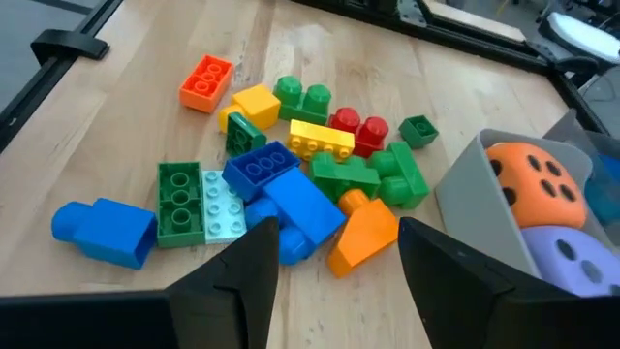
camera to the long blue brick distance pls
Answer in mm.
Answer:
198 millimetres
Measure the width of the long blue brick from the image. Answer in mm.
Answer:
41 millimetres
